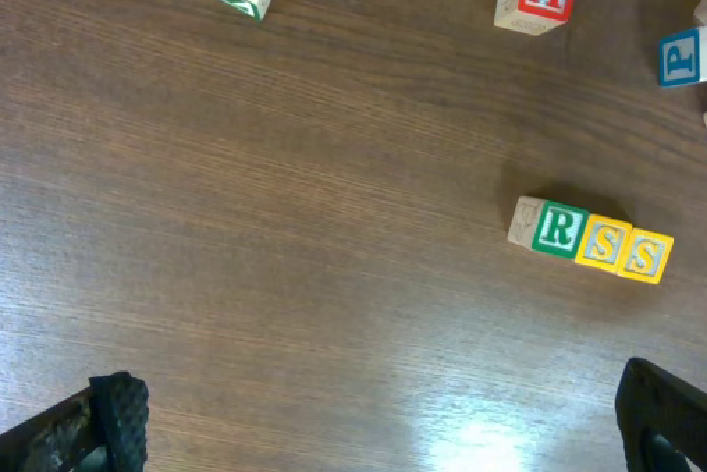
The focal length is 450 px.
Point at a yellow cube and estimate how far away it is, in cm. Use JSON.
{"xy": [643, 258], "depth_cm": 27.2}
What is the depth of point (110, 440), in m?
0.080
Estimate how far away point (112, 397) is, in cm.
8.0
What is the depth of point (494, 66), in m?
0.269
